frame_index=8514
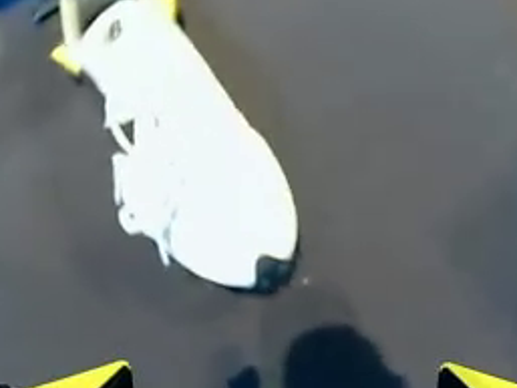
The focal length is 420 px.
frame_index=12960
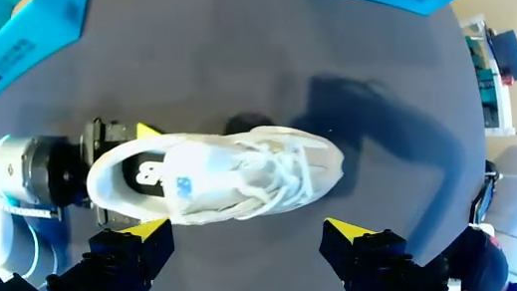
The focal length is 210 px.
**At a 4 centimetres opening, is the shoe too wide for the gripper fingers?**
Yes.

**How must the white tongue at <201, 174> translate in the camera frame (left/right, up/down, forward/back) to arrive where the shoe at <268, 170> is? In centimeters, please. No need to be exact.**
Right 6 centimetres / up 0 centimetres / forward 1 centimetre.

